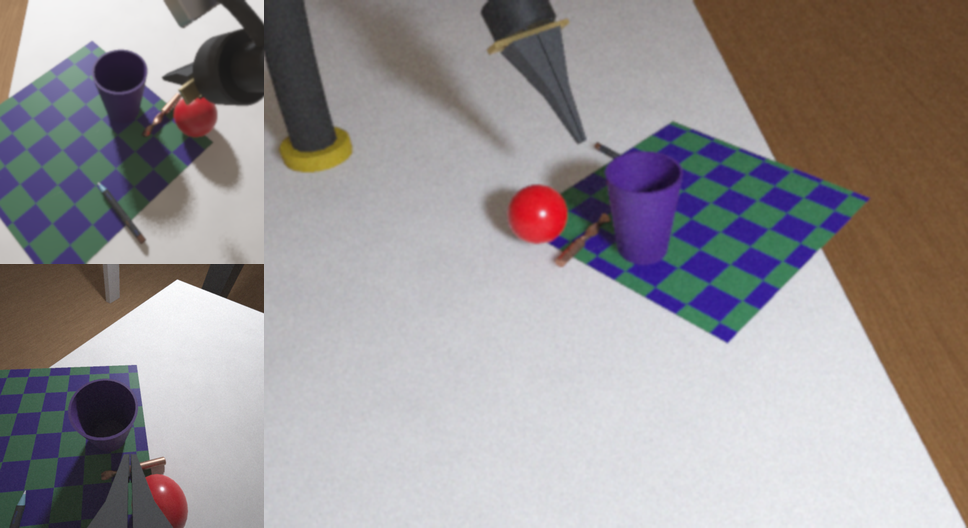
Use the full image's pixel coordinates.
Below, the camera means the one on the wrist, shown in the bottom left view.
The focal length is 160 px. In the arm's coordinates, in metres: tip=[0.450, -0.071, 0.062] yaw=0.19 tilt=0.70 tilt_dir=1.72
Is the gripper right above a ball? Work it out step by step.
Ball: pixel (169, 499)
Spot straight below the gripper: (127, 473)
Error right in the picture ≈ 0.044 m
Error up in the picture ≈ -0.032 m
Picture right, in the arm's axes = (cos(yaw), sin(yaw)) = (cos(0.19), sin(0.19)) = (0.982, 0.189)
Picture up, in the arm's axes = (-sin(yaw), cos(yaw)) = (-0.189, 0.982)
Move = error right × picture right + error up × picture up = 0.044 × (0.982, 0.189) + (-0.032) × (-0.189, 0.982) = (0.049, -0.023) m
New position = tip + move = (0.450, -0.071) + (0.049, -0.023) = (0.499, -0.094) m
Distance to move = √(0.049² + (-0.023)²) = 0.054 m
Lined up (within 0.02 m)? 0.054 ≥ 0.02, so no
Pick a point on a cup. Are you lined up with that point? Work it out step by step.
Cup: pixel (103, 412)
Spot straight below the gripper: (127, 473)
Error right in the picture ≈ -0.039 m
Error up in the picture ≈ 0.087 m
Picture right, in the arm's axes = (cos(yaw), sin(yaw)) = (cos(0.19), sin(0.19)) = (0.982, 0.189)
Picture up, in the arm's axes = (-sin(yaw), cos(yaw)) = (-0.189, 0.982)
Move = error right × picture right + error up × picture up = -0.039 × (0.982, 0.189) + 0.087 × (-0.189, 0.982) = (-0.055, 0.078) m
New position = tip + move = (0.450, -0.071) + (-0.055, 0.078) = (0.395, 0.007) m
Distance to move = √((-0.055)² + 0.078²) = 0.095 m
Lined up (within 0.02 m)? 0.095 ≥ 0.02, so no
